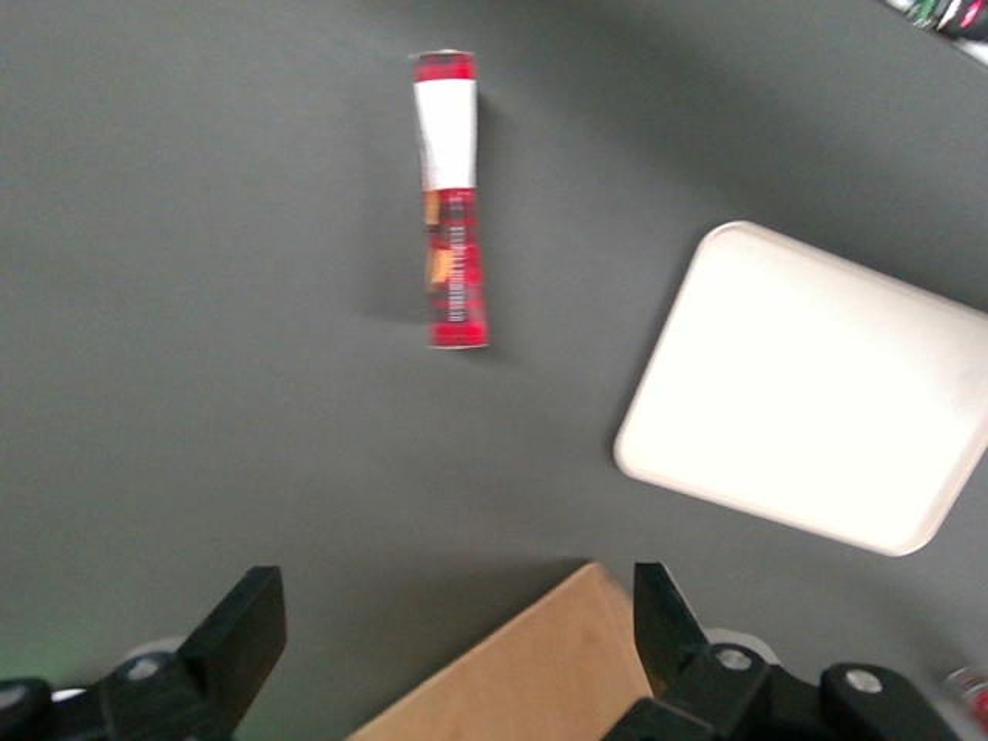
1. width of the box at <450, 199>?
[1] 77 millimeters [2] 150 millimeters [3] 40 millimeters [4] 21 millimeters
3
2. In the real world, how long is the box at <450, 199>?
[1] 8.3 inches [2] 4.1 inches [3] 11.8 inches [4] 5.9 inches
1
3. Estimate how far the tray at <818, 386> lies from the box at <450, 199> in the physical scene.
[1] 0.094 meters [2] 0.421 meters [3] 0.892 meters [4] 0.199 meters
2
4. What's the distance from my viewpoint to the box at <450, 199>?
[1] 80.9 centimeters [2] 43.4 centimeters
2
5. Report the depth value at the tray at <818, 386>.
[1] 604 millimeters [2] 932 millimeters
1
